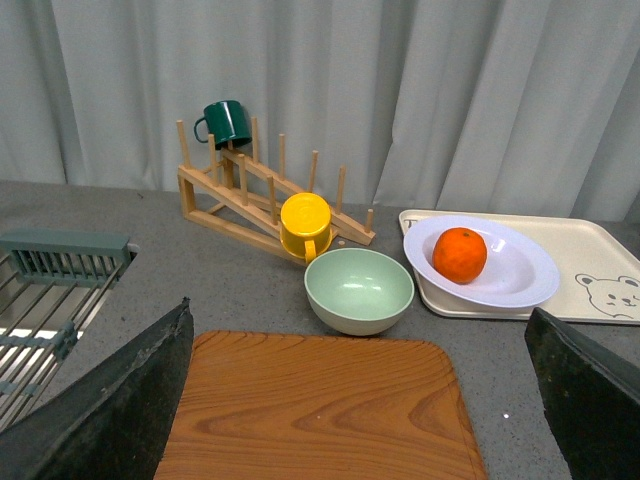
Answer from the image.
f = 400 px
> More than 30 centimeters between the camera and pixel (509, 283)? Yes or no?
yes
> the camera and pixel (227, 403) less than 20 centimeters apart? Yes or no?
no
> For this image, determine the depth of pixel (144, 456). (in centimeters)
7.7 centimeters
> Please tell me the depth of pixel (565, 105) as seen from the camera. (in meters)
0.674 meters
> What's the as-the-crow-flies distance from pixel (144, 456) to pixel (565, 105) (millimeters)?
800 millimeters
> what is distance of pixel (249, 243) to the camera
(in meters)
0.659 meters
